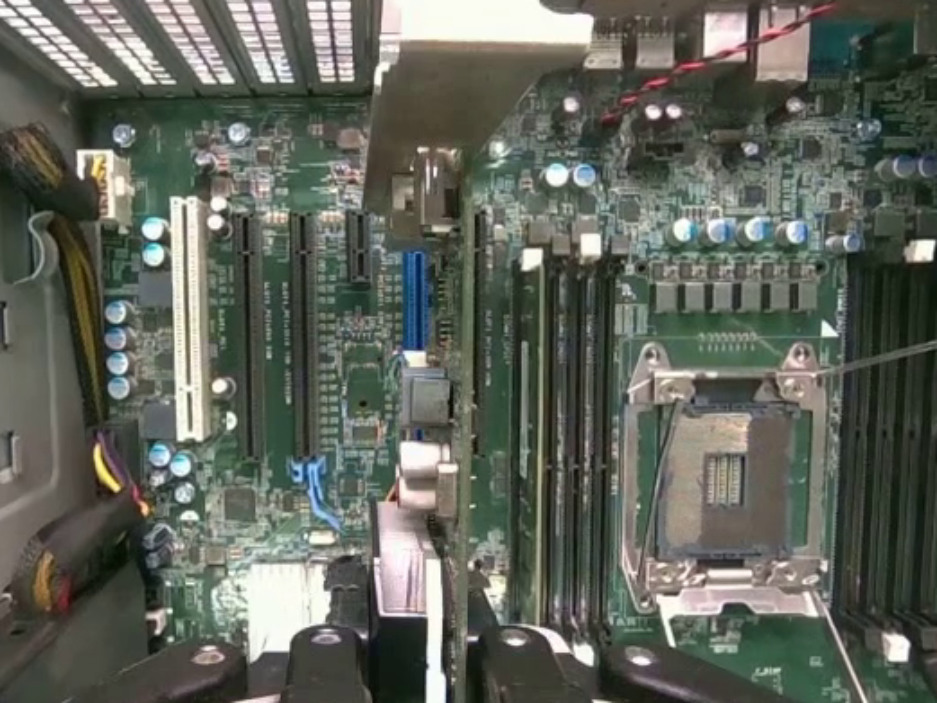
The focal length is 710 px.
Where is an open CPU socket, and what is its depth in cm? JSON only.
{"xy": [727, 477], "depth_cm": 26.4}
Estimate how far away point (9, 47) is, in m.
0.203
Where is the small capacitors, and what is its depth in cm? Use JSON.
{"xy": [121, 342], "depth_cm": 25.3}
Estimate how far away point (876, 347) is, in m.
0.258
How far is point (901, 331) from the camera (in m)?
0.259
